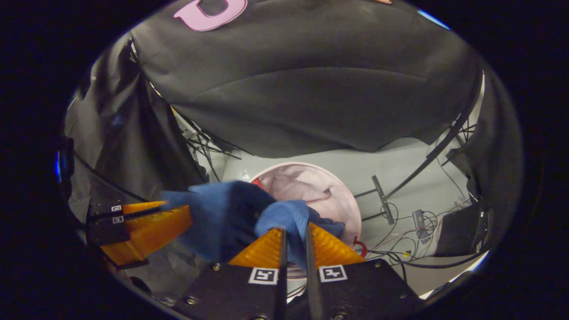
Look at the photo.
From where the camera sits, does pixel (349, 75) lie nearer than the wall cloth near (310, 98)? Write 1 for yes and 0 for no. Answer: 1
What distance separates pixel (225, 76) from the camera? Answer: Roughly 46.7cm.
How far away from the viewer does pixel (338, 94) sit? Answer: Roughly 48.8cm.
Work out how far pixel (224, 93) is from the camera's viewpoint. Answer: Roughly 52.7cm.
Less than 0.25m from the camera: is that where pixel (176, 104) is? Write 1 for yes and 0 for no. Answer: 0
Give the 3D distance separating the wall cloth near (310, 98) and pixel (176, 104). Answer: Roughly 62.7cm.
